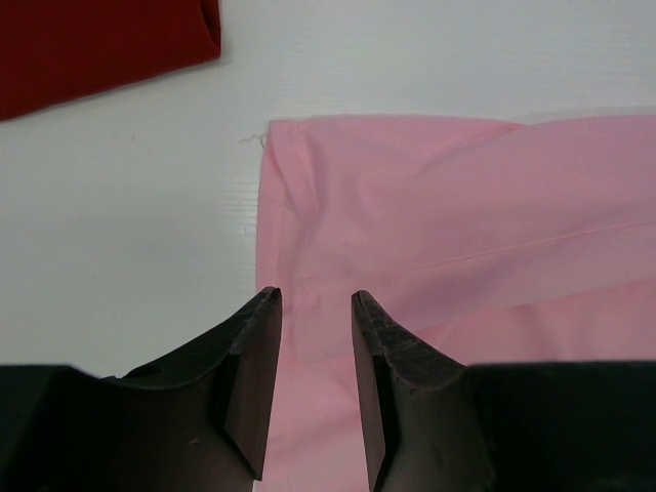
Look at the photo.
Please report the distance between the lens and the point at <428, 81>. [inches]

Roughly 9.8 inches.

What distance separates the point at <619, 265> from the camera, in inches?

Close to 9.3 inches.

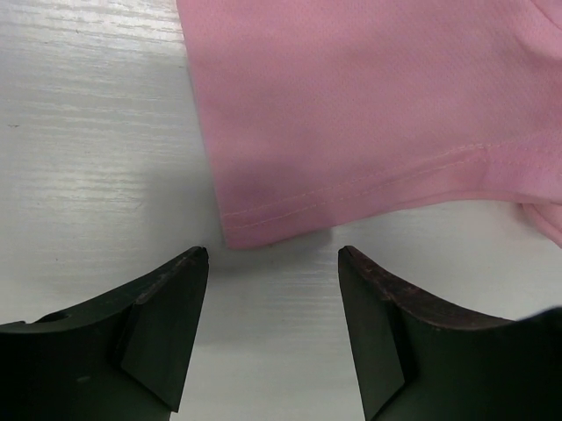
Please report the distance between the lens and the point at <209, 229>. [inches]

Roughly 5.7 inches.

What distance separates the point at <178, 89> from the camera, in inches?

Close to 4.8 inches.

